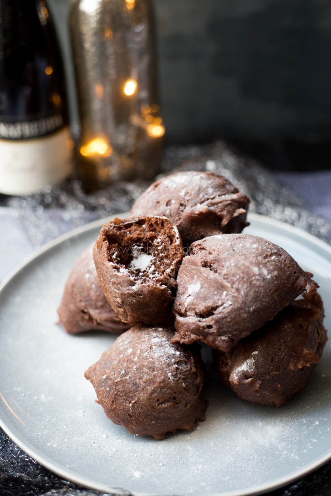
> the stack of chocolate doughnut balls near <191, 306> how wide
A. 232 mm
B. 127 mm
B
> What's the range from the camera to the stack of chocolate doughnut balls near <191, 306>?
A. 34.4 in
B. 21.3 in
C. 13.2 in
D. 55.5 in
C
